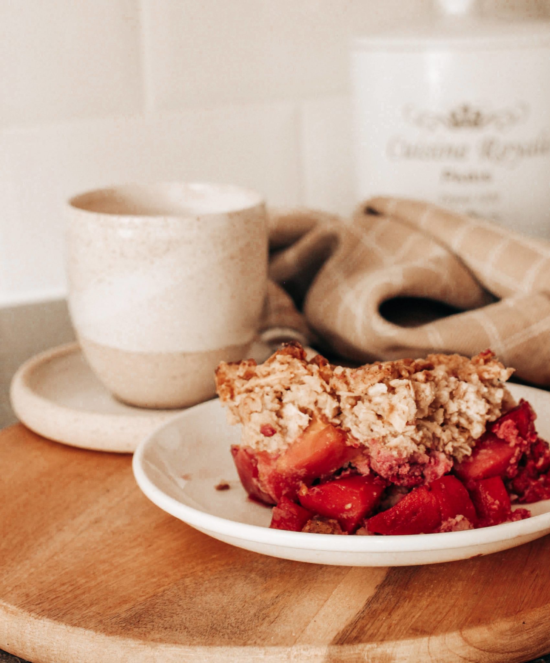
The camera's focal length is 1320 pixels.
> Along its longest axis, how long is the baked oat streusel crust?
It measures roughly 0.099 m.
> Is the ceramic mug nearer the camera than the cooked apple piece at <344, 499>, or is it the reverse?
Looks like the cooked apple piece.
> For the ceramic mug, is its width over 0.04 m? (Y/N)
Y
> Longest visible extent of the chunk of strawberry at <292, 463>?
0.037 m or so.
